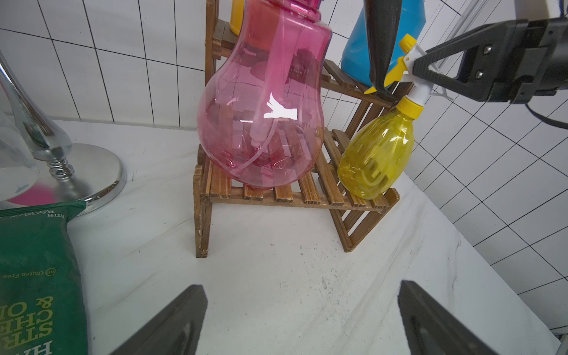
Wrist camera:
1. Should the hand be moved left or right to match up with the pink sprayer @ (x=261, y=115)? Answer in JSON.
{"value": "left"}
2. Determine the axial distance between the fingertips and the pink sprayer. I need it in inches. Answer in JSON.
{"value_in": 5.2}
3. On the wrist camera, does the arm need to shift up or down to be pointed dead at the pink sprayer? Answer in JSON.
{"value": "up"}
